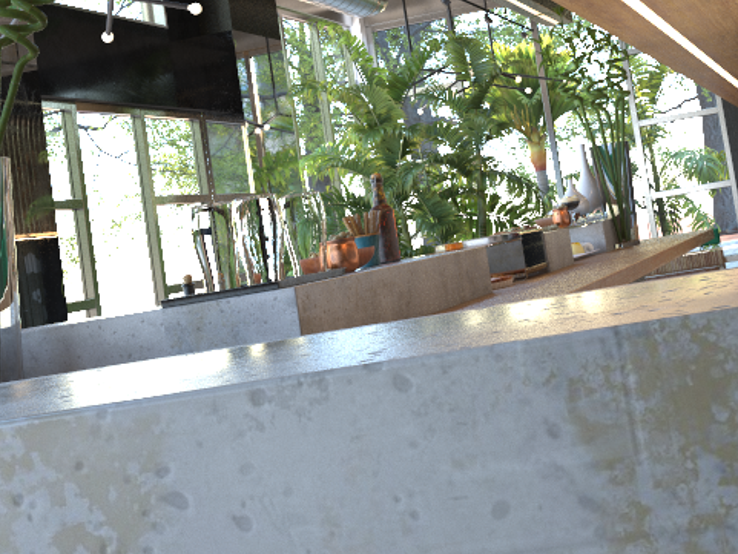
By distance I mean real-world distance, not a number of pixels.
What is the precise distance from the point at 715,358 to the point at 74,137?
9.75 metres

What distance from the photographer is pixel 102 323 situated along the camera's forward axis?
3.14 meters

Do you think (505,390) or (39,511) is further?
(39,511)

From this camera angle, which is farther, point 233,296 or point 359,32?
point 359,32

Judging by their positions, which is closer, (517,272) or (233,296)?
(233,296)

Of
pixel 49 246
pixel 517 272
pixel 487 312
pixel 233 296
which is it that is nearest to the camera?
pixel 487 312

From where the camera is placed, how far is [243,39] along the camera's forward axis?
39.3 ft

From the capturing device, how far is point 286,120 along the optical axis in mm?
12617

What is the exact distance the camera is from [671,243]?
6.14 meters

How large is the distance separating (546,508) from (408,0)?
1527 centimetres

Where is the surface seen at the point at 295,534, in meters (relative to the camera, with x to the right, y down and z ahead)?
(-0.03, 0.12, 0.69)

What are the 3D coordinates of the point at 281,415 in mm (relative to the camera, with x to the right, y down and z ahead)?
(-40, 64, 686)

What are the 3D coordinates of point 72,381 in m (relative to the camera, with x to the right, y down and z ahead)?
(-0.19, 0.06, 0.96)

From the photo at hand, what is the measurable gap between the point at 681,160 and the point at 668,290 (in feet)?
47.1

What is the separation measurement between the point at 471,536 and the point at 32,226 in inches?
331

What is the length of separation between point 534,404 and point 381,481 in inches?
3.3

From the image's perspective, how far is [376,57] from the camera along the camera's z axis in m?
15.8

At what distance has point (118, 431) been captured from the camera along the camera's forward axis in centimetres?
72

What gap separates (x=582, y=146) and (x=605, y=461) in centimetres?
628

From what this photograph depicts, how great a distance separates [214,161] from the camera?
39.1 feet

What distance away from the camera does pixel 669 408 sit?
2.04ft

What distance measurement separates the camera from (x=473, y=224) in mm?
12448

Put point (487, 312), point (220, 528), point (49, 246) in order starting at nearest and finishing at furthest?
1. point (220, 528)
2. point (487, 312)
3. point (49, 246)
